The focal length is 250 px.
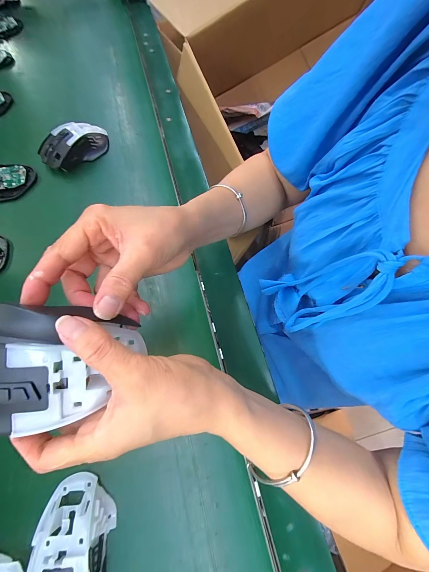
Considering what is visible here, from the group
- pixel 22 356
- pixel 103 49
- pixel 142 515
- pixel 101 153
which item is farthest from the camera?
pixel 103 49

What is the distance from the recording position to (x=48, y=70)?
793mm

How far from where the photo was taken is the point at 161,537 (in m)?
0.239

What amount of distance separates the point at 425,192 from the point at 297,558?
0.328 m

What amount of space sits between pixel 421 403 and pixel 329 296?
0.318 feet

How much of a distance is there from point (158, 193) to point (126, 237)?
27.6 cm

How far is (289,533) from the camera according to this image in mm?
240

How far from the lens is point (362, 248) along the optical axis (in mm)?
196

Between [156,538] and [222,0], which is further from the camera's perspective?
[222,0]

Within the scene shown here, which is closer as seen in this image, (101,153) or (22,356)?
(22,356)

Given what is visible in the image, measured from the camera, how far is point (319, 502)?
187mm

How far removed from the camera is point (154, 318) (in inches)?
15.20

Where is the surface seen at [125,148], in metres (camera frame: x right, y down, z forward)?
(-0.160, -0.246, 0.446)

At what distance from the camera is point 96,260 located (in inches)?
8.21

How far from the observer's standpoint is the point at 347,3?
0.582m

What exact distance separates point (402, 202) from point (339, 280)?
0.074 metres

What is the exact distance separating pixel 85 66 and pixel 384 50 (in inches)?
39.83

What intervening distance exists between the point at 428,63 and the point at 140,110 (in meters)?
0.474

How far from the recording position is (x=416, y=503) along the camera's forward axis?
174mm

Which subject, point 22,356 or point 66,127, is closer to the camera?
point 22,356

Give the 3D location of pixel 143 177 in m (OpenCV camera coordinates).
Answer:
(-0.120, -0.185, 0.423)

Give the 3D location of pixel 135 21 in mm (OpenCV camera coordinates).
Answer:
(-204, -679, 641)

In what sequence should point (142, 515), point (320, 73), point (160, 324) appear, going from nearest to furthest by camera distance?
point (320, 73)
point (142, 515)
point (160, 324)
